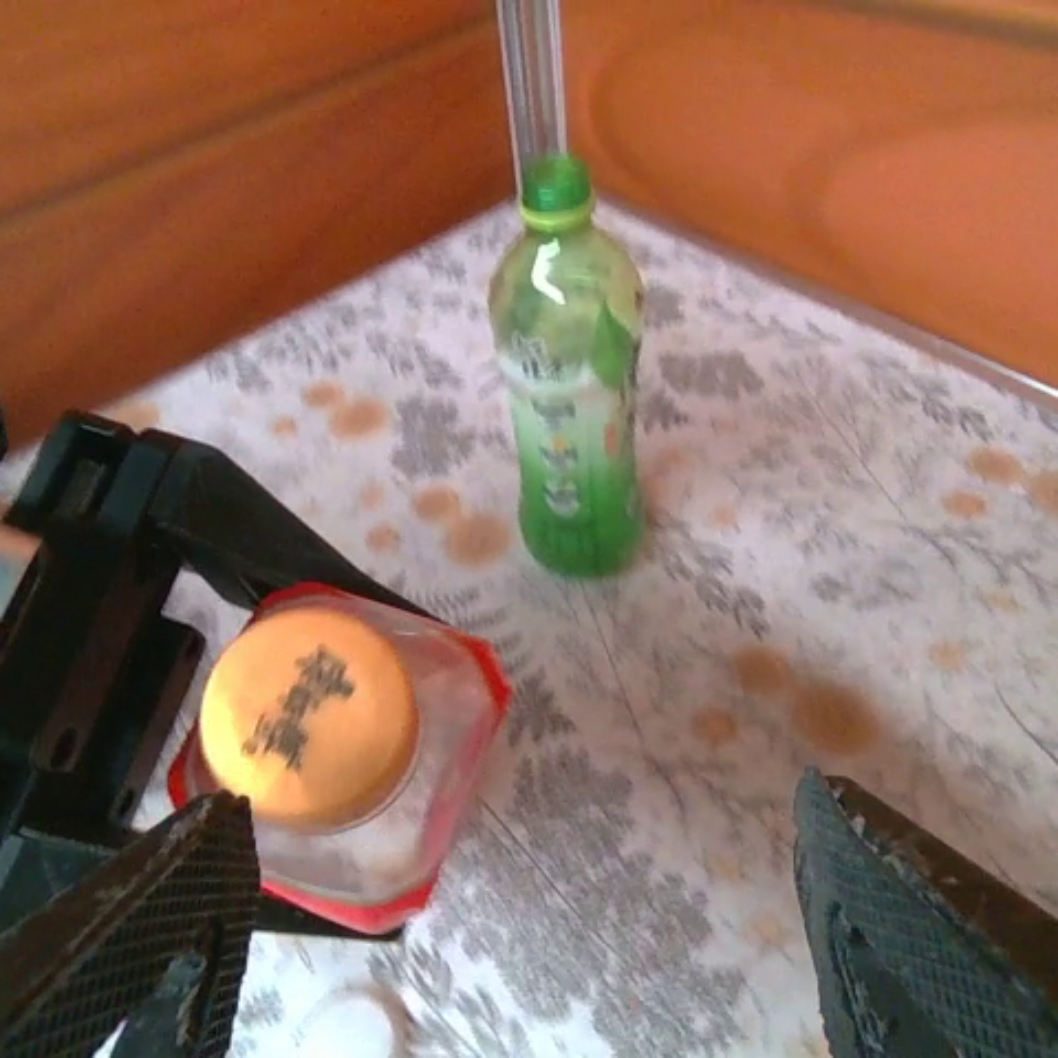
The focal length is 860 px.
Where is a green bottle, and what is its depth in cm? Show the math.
Position in the image: (565, 408)
Opposite edges: (501, 366), (636, 365)
Apparent size = sqrt((636 - 501)**2 + (366 - 365)**2) = 135 px
Actual size ~ 5.9 cm
Depth = focal length * actual size / apparent size = 860 * 5.9 / 135 = 37.6 cm
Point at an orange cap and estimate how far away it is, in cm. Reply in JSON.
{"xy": [307, 717], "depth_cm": 11.4}
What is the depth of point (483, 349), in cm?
62.7
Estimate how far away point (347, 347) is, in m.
0.650
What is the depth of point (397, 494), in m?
0.535
